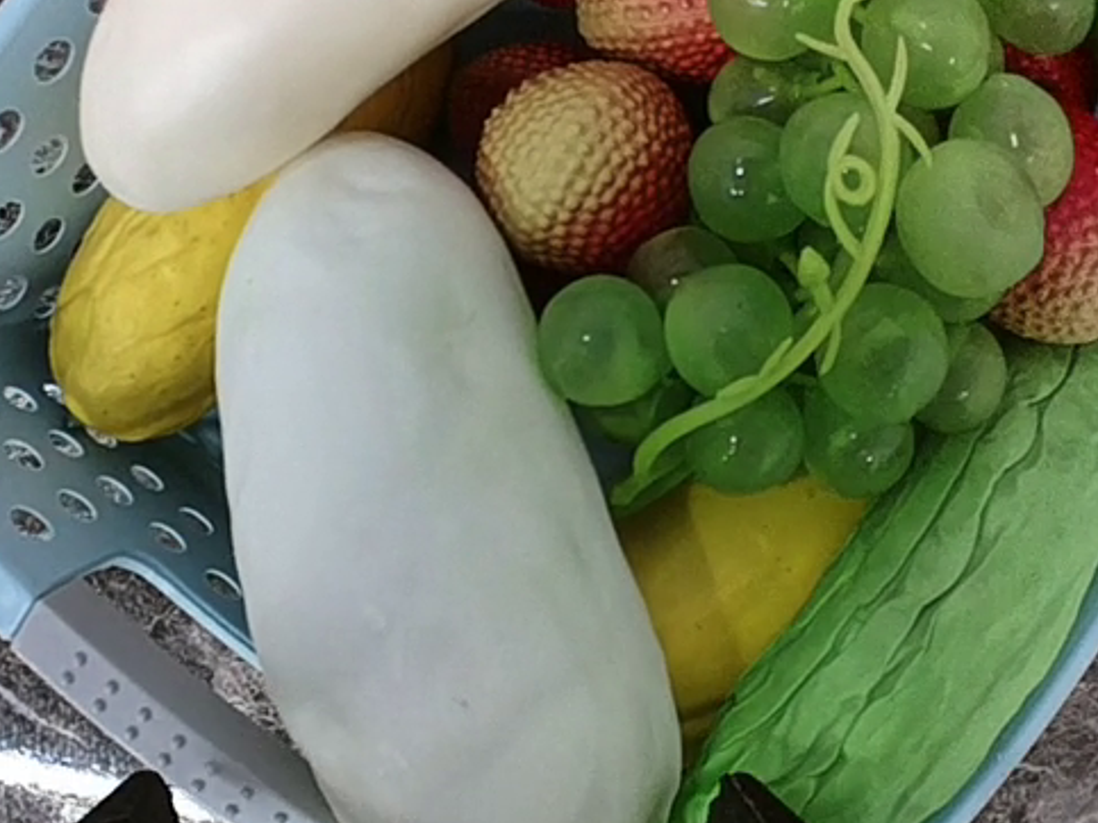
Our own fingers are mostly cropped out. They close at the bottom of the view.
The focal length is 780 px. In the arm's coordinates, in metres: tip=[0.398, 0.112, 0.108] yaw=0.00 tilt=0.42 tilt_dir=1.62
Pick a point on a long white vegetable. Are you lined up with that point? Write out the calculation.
Long white vegetable: at (464, 662)
Where the gripper would land: (443, 821)
Gap right in the image ≈ 0.003 m
Gap up in the image ≈ 0.024 m
Image right, in the arm's axes = (cos(yaw), sin(yaw)) = (cos(0.00), sin(0.00)) = (1.000, 0.000)
Image up, in the arm's axes = (-sin(yaw), cos(yaw)) = (0.000, 1.000)
Move = gap right * image right + gap up * image up = 0.003 * (1.000, 0.000) + 0.024 * (0.000, 1.000) = (0.003, 0.024) m
New position = tip + move = (0.398, 0.112) + (0.003, 0.024) = (0.401, 0.136) m
Length of the move = sqrt(0.003^2 + 0.024^2) = 0.024 m
Lined up (within 0.02 m)? 0.024 >= 0.02, so no
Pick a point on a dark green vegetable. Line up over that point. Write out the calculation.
Dark green vegetable: at (874, 710)
Where the gripper would land: (443, 821)
Gap right in the image ≈ 0.061 m
Gap up in the image ≈ 0.012 m
Image right, in the arm's axes = (cos(yaw), sin(yaw)) = (cos(0.00), sin(0.00)) = (1.000, 0.000)
Image up, in the arm's axes = (-sin(yaw), cos(yaw)) = (0.000, 1.000)
Move = gap right * image right + gap up * image up = 0.061 * (1.000, 0.000) + 0.012 * (0.000, 1.000) = (0.061, 0.012) m
New position = tip + move = (0.398, 0.112) + (0.061, 0.012) = (0.459, 0.124) m
Length of the move = sqrt(0.061^2 + 0.012^2) = 0.062 m
Already lined up (within 0.02 m)? 0.062 >= 0.02, so no
